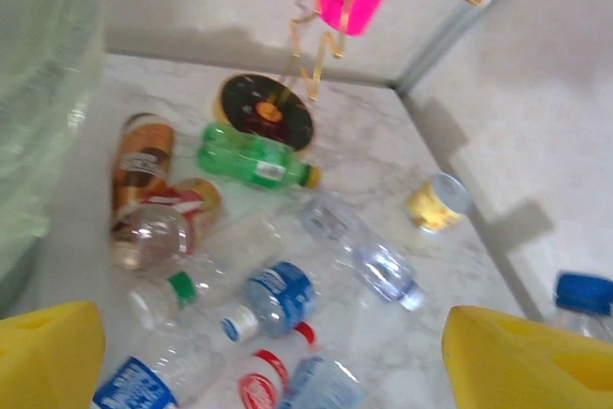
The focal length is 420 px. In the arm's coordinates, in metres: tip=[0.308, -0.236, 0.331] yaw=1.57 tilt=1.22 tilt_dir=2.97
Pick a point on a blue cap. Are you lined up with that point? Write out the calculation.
Blue cap: pixel (582, 292)
Going straight down, the gripper lands: below the picture
Offset right in the picture ≈ 0.231 m
Offset up in the picture ≈ 0.077 m
Picture right, in the arm's axes = (cos(yaw), sin(yaw)) = (cos(1.57), sin(1.57)) = (0.001, 1.000)
Picture up, in the arm's axes = (-sin(yaw), cos(yaw)) = (-1.000, 0.001)
Move = offset right × picture right + offset up × picture up = 0.231 × (0.001, 1.000) + 0.077 × (-1.000, 0.001) = (-0.077, 0.231) m
Goal = tip + move = (0.308, -0.236) + (-0.077, 0.231) = (0.231, -0.005) m
Length of the move = √((-0.077)² + 0.231²) = 0.243 m
Lined up (within 0.02 m)? 0.243 ≥ 0.02, so no
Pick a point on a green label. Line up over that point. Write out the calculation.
Green label: pixel (180, 281)
Going straight down, the gripper lands: below the picture
Offset right in the picture ≈ 0.034 m
Offset up in the picture ≈ 0.136 m
Picture right, in the arm's axes = (cos(yaw), sin(yaw)) = (cos(1.57), sin(1.57)) = (0.001, 1.000)
Picture up, in the arm's axes = (-sin(yaw), cos(yaw)) = (-1.000, 0.001)
Move = offset right × picture right + offset up × picture up = 0.034 × (0.001, 1.000) + 0.136 × (-1.000, 0.001) = (-0.136, 0.034) m
Goal = tip + move = (0.308, -0.236) + (-0.136, 0.034) = (0.172, -0.202) m
Length of the move = √((-0.136)² + 0.034²) = 0.140 m
Lined up before moving (within 0.02 m)? 0.140 ≥ 0.02, so no
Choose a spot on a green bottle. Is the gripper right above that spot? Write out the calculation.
Green bottle: pixel (260, 161)
Going straight down, the gripper lands: below the picture
Offset right in the picture ≈ 0.104 m
Offset up in the picture ≈ 0.304 m
Picture right, in the arm's axes = (cos(yaw), sin(yaw)) = (cos(1.57), sin(1.57)) = (0.001, 1.000)
Picture up, in the arm's axes = (-sin(yaw), cos(yaw)) = (-1.000, 0.001)
Move = offset right × picture right + offset up × picture up = 0.104 × (0.001, 1.000) + 0.304 × (-1.000, 0.001) = (-0.304, 0.104) m
Goal = tip + move = (0.308, -0.236) + (-0.304, 0.104) = (0.004, -0.132) m
Length of the move = √((-0.304)² + 0.104²) = 0.321 m
Lined up (within 0.02 m)? 0.321 ≥ 0.02, so no
